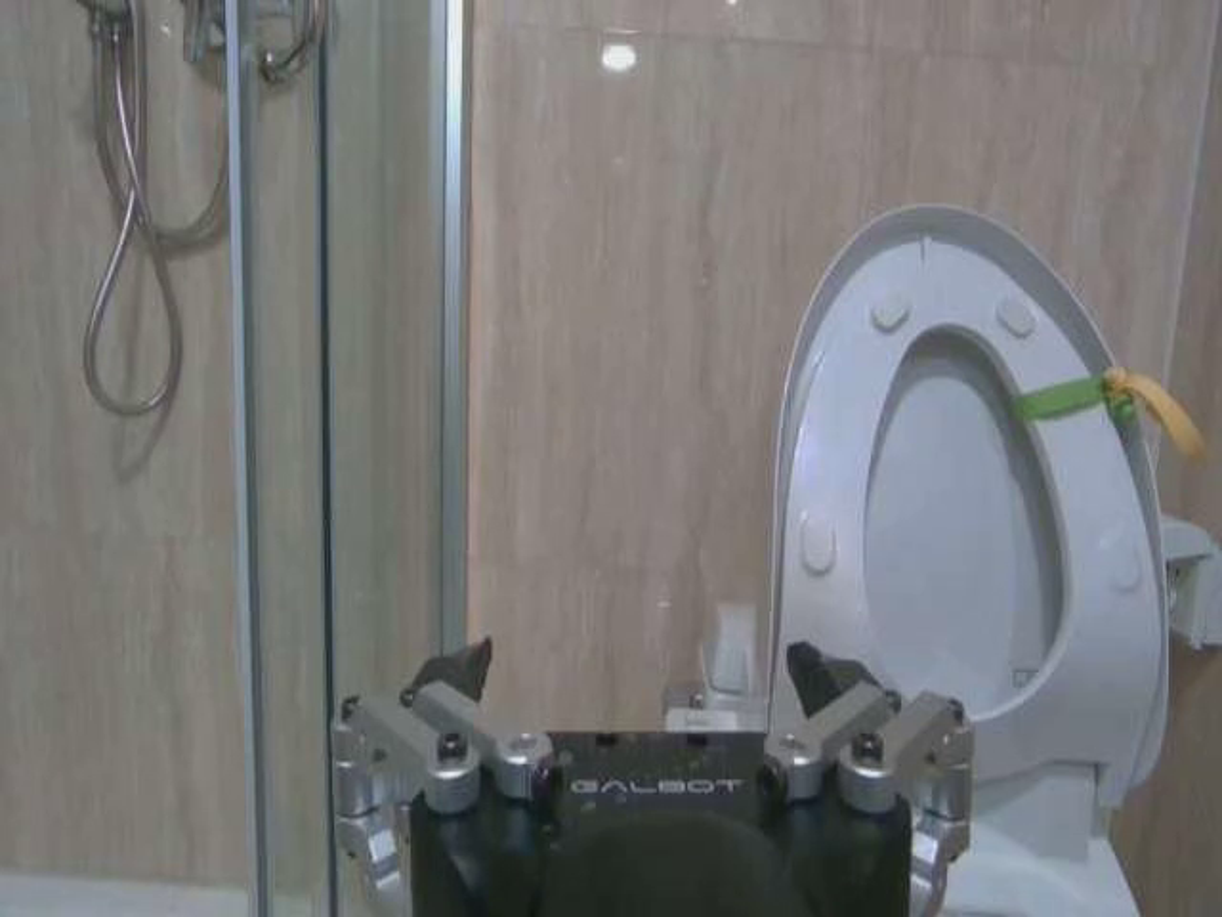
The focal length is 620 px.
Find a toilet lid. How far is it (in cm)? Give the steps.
Location: (965, 549)
Edge pixels: (778, 503), (1156, 503)
Span in pixels = 1156 - 778 = 378 px
Physical span ≈ 37.7 cm
Distance = focal length * physical span / span in pixels = 620 * 37.7 / 378 = 61.8 cm
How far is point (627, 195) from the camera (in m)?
0.93
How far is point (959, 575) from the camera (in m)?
0.68
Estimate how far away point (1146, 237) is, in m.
0.92
